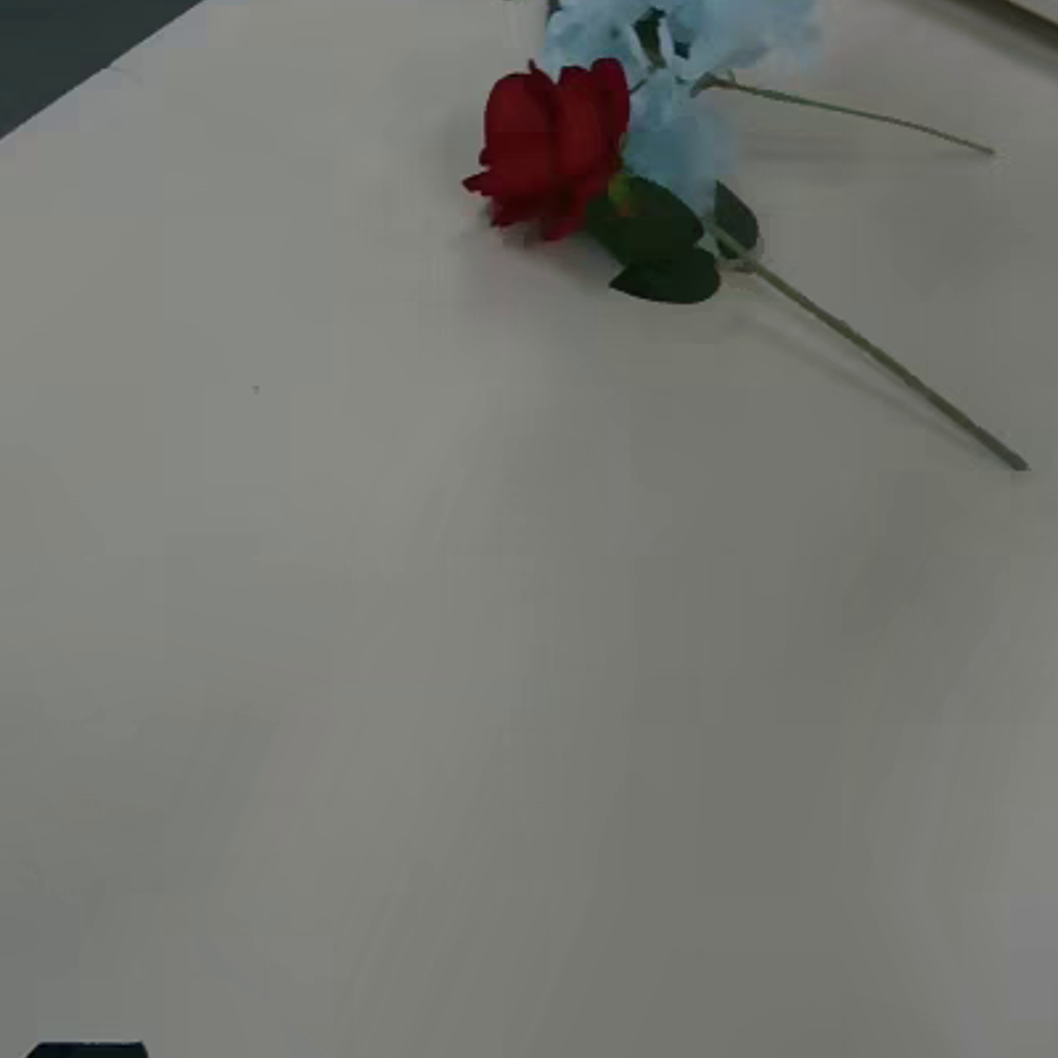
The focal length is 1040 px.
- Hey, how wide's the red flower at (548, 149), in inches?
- 2.5in
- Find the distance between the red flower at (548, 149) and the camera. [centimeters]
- 46.7cm
